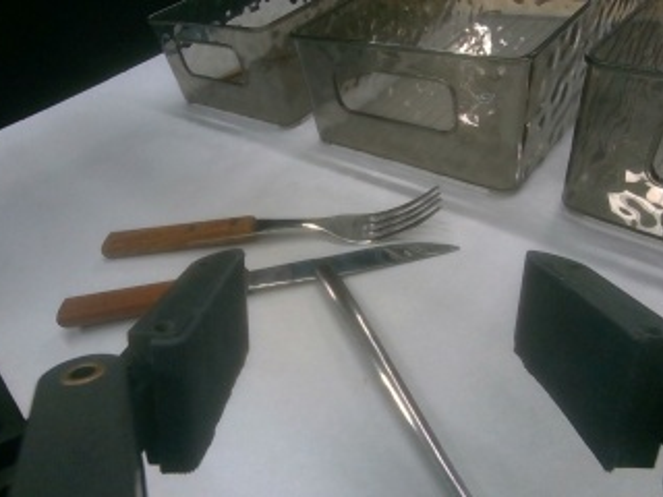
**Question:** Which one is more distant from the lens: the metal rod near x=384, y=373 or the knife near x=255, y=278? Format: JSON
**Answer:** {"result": "knife"}

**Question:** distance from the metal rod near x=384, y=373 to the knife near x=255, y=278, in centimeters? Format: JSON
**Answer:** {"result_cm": 8.7}

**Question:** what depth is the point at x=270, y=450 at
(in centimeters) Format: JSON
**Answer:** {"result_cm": 17.1}

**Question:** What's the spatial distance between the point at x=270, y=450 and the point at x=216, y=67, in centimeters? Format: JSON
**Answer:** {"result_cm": 30.1}

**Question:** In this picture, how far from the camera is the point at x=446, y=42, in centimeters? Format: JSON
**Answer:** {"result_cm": 40.7}

